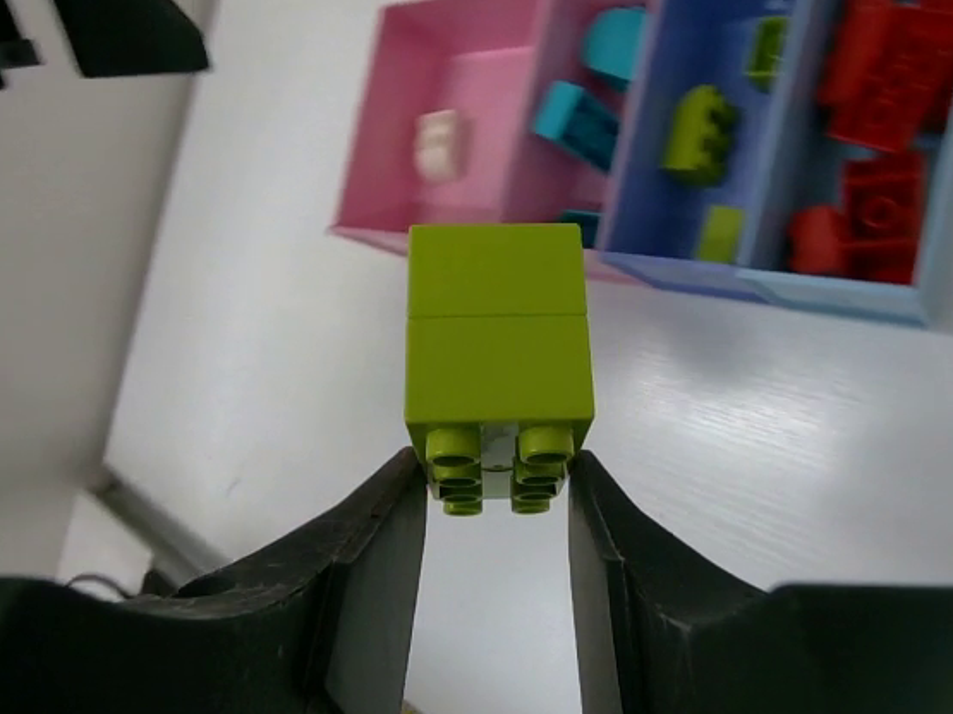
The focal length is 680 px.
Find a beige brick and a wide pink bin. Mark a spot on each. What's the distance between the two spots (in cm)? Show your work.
Beige brick: pixel (442, 136), depth: about 49.6 cm
Wide pink bin: pixel (474, 175), depth: about 49.9 cm
Offset across the image: about 3.7 cm
Depth offset = 49.9 - 49.6 = 0.3 cm
Total distance = sqrt(offset across the image^2 + depth offset^2) = sqrt(3.7^2 + 0.3^2) = 3.7 cm
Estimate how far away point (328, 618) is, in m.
0.074
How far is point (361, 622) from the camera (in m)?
0.088
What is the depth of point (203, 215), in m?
0.727
